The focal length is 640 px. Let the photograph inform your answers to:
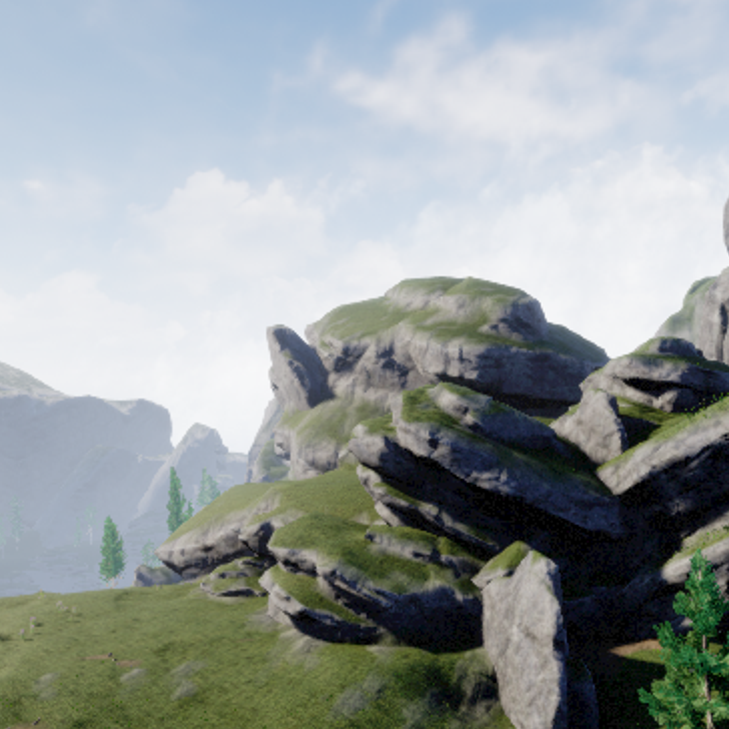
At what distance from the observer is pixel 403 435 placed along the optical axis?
43040 millimetres

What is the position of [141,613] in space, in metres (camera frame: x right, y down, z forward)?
(-16.21, 18.17, 44.08)

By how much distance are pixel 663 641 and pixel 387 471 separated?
85.5 feet

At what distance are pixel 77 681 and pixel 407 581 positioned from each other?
1985cm

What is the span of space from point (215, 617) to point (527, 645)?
21.7m

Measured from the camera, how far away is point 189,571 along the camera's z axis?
58253 millimetres

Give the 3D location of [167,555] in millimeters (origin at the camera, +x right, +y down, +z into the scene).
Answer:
(-19334, 18854, 60016)

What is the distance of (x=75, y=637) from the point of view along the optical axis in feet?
130

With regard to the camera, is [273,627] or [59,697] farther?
[273,627]

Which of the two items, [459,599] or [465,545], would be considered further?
[465,545]

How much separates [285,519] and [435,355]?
2537 cm

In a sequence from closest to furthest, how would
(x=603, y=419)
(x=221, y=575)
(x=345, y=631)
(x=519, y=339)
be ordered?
(x=345, y=631) < (x=603, y=419) < (x=221, y=575) < (x=519, y=339)

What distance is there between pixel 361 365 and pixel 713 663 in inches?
2334

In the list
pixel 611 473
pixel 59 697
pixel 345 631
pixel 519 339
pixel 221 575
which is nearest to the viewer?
pixel 59 697

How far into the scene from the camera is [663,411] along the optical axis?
45.1m

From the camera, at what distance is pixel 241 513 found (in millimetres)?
57213

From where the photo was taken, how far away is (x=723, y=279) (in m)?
74.8

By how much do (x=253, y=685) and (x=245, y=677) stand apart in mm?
980

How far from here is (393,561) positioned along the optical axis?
1593 inches

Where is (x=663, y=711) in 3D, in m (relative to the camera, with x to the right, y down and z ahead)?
(8.90, 10.49, 19.14)

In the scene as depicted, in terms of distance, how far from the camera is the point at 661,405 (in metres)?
45.4

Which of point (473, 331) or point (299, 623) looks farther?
point (473, 331)

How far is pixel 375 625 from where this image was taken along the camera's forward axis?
37729 millimetres
